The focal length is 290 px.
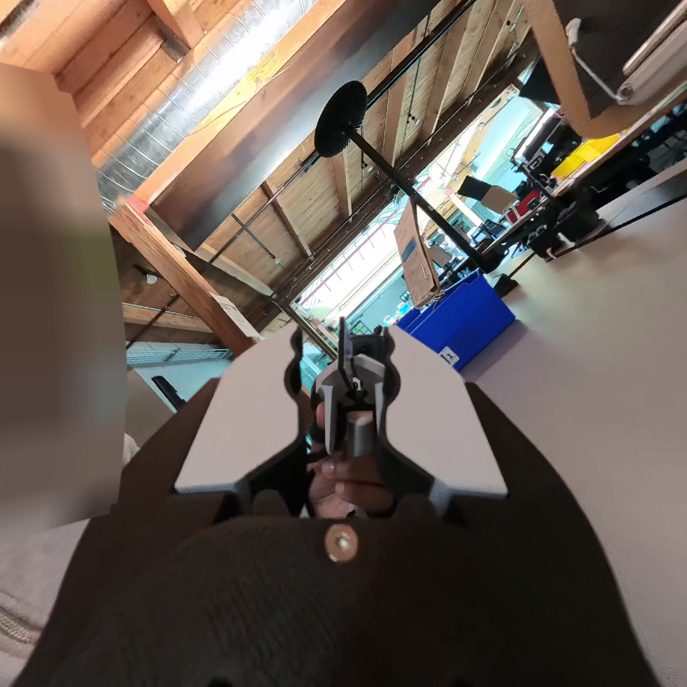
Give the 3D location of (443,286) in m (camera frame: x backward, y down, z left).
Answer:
(-4.495, -0.884, -1.554)

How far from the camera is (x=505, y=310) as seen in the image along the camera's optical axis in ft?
1.53

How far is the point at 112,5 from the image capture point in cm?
176.7

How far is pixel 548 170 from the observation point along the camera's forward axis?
7.803 feet

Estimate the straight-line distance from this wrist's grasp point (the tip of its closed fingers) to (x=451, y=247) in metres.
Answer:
5.43

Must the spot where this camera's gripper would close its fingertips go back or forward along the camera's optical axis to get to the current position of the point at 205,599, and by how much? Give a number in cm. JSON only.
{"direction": "back", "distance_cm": 10.2}

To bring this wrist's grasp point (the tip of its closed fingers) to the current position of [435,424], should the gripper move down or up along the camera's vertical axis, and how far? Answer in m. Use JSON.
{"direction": "down", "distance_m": 0.029}

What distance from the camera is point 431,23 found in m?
3.87

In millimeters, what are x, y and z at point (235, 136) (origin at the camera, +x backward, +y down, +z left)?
(-2292, -1643, 858)

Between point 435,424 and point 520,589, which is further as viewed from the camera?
point 435,424

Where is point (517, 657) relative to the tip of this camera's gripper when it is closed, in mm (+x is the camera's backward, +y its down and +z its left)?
(107, 50, -24)

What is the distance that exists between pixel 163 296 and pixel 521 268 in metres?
4.61

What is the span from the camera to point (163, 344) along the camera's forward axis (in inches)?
186.00

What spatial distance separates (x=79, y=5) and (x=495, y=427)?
2992 millimetres

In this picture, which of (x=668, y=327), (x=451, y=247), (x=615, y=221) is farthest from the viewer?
(x=451, y=247)

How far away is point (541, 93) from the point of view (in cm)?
151.5

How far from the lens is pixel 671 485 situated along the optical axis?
130 millimetres

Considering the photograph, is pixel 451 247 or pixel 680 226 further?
pixel 451 247

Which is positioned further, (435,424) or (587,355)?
(587,355)

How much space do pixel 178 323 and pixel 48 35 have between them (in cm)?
337.6

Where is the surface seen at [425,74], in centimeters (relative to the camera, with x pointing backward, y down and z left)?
(-482.7, -449.7, -138.1)

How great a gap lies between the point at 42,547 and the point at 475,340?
53.4 cm

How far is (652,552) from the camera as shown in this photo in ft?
0.38

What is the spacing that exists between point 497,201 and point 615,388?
287.8 centimetres

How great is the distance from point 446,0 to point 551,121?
12.527 ft

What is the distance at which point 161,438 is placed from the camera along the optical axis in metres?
0.07

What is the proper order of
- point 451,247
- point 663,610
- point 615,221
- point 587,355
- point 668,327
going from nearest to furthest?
point 663,610 < point 668,327 < point 587,355 < point 615,221 < point 451,247
